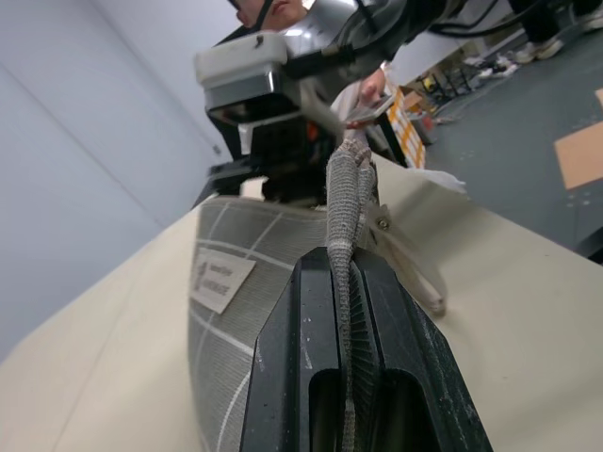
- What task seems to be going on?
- Handling a grey fabric bag or pouch
- What is the depth value of the label near 219,281? Answer in a sentence.
- By my estimate, the label near 219,281 is 17.6 centimeters from the camera.
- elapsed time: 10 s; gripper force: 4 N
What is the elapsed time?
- 10 s
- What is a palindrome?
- It is a word or phrase that reads the same forwards and backwards.
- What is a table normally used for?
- It gives a flat surface to put things on or work at.
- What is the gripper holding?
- A grey fabric strap or edge
